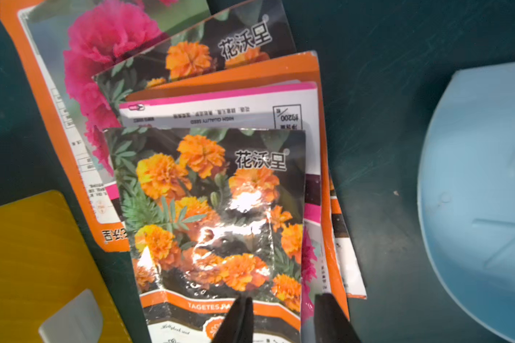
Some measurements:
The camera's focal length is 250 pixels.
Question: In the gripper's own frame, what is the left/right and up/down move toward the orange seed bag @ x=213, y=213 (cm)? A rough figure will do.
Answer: left 4 cm; up 1 cm

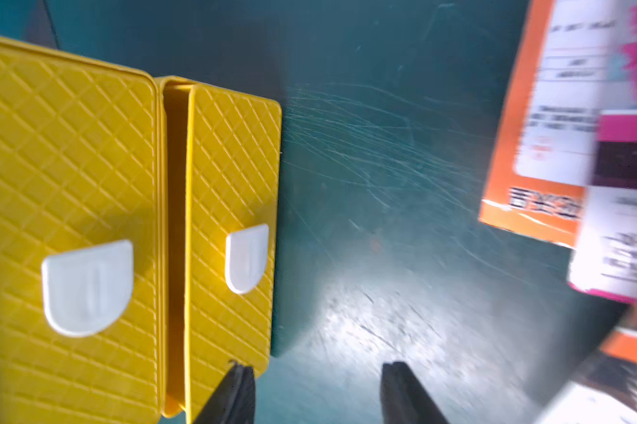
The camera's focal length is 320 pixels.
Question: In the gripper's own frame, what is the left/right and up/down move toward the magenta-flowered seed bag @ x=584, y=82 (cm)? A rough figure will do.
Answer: right 11 cm; up 7 cm

